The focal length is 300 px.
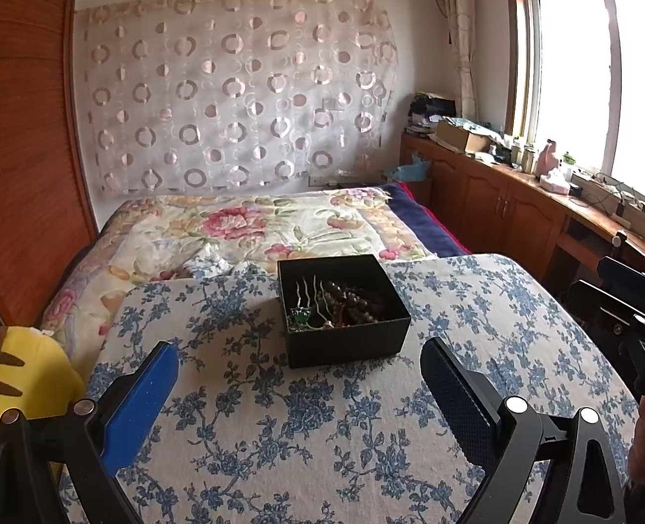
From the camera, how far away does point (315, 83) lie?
1.87 meters

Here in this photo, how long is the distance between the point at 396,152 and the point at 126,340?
236.9 centimetres

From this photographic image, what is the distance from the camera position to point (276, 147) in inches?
80.82

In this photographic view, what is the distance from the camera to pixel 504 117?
5.406 ft

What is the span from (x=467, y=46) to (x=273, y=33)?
1.39 metres

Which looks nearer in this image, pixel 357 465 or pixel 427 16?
pixel 357 465

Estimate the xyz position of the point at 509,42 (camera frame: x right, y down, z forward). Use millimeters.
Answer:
(1304, -1463, 1345)

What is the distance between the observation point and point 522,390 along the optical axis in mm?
274

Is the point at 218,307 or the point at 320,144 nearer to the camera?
the point at 218,307

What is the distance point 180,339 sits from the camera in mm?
328

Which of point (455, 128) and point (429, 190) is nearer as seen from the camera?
point (455, 128)

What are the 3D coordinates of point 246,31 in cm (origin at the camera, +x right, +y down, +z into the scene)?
(-47.5, -154.3, 154.5)

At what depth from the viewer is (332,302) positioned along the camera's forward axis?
366mm

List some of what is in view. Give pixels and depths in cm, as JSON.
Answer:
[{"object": "open black box", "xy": [342, 311], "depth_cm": 35.8}, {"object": "blue-flowered cloth", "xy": [301, 439], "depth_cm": 23.8}, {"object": "floral quilt", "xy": [251, 223], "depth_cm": 123.2}]

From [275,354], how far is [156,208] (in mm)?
1215

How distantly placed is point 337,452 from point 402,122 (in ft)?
7.94

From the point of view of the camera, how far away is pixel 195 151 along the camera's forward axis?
189.4 centimetres

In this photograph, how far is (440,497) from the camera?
186 mm
